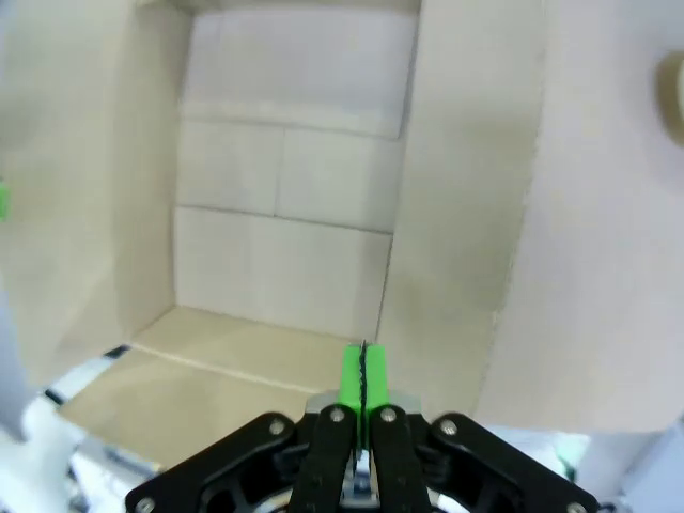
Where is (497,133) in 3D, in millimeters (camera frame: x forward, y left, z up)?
(239, -104, 90)

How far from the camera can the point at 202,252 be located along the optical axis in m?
0.421

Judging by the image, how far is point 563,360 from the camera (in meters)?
0.386

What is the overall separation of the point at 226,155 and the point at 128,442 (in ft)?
0.953

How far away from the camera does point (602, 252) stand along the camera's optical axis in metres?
0.346

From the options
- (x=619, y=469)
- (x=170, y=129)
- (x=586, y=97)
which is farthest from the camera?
(x=619, y=469)

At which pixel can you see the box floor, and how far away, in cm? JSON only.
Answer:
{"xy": [283, 246], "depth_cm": 40.2}

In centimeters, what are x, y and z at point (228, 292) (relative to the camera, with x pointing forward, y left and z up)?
(42.9, 13.1, -3.1)

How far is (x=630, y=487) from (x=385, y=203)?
2036 mm

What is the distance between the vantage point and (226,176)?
0.391 metres

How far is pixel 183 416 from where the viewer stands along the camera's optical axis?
10.76 inches

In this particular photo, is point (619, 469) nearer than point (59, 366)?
No

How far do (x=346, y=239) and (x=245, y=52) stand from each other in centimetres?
22.3

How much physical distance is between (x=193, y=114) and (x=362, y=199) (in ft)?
0.674

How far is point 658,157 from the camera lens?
0.304 meters

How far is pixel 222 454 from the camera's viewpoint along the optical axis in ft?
0.285

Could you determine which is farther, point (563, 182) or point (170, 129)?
point (170, 129)

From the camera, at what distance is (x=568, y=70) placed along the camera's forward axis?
30.2 centimetres
